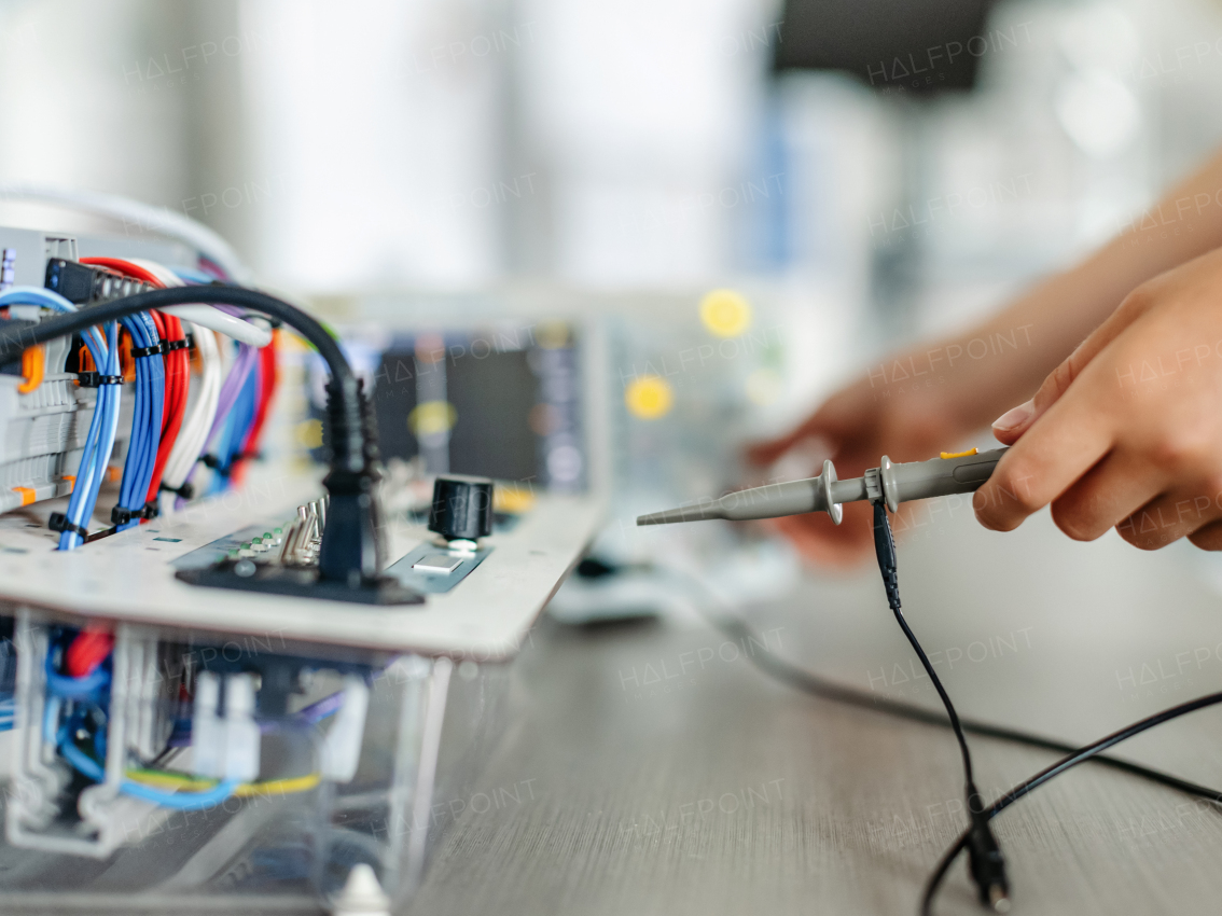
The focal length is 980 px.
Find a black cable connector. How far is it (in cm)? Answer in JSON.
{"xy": [975, 804], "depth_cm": 28.9}
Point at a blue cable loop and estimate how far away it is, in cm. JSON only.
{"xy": [102, 403], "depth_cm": 30.4}
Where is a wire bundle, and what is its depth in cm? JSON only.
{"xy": [162, 399], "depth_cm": 31.9}
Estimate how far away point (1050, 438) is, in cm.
27.6
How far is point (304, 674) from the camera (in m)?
0.248
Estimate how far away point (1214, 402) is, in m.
0.273
